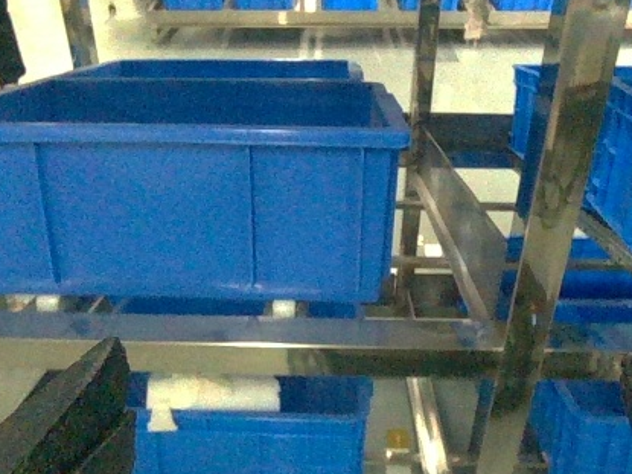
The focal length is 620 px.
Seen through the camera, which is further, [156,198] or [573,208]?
[156,198]

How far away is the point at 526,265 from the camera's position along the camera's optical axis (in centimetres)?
47.6

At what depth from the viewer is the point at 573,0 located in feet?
1.221

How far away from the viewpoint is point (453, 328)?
0.556 metres

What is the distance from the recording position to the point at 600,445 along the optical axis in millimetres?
796

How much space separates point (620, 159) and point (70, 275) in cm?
60.5

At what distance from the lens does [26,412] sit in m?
0.082

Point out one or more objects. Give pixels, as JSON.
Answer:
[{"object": "shelf", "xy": [559, 128]}]

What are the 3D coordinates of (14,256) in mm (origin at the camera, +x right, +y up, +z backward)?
(-283, -18, -586)

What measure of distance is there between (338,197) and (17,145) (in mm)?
281

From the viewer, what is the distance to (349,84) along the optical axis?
819 millimetres

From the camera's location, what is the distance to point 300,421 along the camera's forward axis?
80.0 cm

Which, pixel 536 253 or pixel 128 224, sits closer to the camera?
pixel 536 253

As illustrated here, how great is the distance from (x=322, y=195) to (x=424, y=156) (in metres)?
0.615

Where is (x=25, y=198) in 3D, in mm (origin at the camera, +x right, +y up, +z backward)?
(-261, 35, -557)

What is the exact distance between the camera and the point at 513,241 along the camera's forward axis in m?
0.552

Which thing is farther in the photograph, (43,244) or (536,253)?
(43,244)

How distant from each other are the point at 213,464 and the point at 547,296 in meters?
0.542
